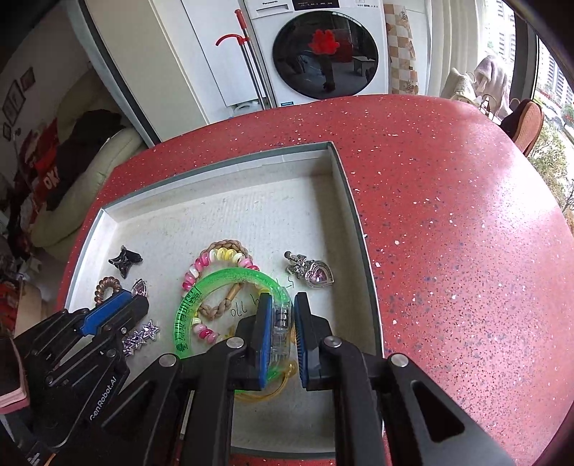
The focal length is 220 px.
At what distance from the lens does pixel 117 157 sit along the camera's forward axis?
666mm

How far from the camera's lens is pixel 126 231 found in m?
0.227

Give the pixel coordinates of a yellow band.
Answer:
(265, 394)

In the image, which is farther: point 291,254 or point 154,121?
point 154,121

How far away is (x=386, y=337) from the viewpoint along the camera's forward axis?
117 mm

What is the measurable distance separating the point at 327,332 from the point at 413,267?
0.090 m

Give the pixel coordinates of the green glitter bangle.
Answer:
(222, 283)

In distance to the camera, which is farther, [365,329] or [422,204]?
[422,204]

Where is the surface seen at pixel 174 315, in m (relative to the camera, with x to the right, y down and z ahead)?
(-0.083, 0.055, 0.152)

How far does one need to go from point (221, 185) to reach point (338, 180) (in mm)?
111

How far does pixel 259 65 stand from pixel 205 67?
35.3 centimetres

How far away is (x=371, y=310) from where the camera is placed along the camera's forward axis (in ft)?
0.326

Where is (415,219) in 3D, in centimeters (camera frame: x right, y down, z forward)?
(10.8, -2.1, 15.2)

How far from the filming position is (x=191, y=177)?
19.5cm

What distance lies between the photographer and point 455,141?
18.7cm

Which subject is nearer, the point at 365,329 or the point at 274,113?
the point at 365,329

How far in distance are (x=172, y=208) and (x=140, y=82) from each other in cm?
82.3

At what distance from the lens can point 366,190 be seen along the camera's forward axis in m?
0.177

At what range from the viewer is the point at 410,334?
0.371 ft
